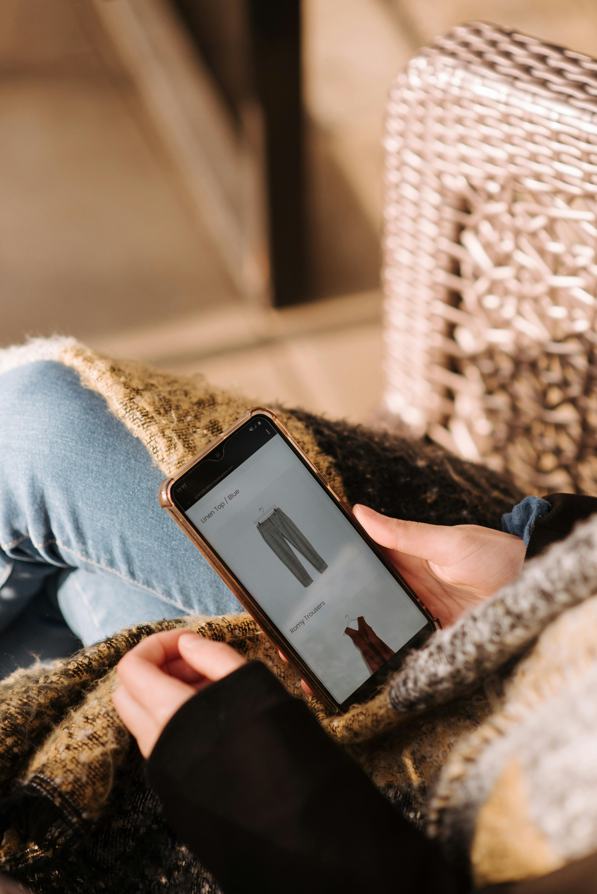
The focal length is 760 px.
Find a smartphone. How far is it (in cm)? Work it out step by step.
Location: (299, 560)
Endpoints: (210, 444), (390, 675)
Span in the image = √((390 - 210)² + (675 - 444)²) = 293 px
Actual span ≈ 16.6 cm
Distance = focal length · actual span / span in the image = 760 · 16.6 / 293 = 43.1 cm
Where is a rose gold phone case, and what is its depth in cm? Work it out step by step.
Location: (231, 578)
Endpoints: (207, 447), (339, 710)
Span in the image = √((339 - 207)² + (710 - 447)²) = 294 px
Actual span ≈ 15.9 cm
Distance = focal length · actual span / span in the image = 760 · 15.9 / 294 = 41.1 cm
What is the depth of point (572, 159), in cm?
48.0
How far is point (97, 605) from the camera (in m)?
0.494
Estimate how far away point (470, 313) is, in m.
0.620
